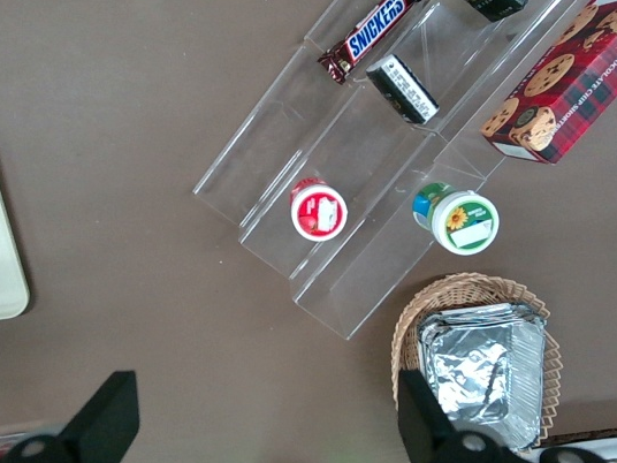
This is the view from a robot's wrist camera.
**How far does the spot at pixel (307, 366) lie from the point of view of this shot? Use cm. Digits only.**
66.8

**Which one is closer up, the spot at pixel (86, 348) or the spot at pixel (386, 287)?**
spot at pixel (386, 287)

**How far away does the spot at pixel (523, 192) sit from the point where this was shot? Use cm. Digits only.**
62.3

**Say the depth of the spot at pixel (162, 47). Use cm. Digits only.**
54.1

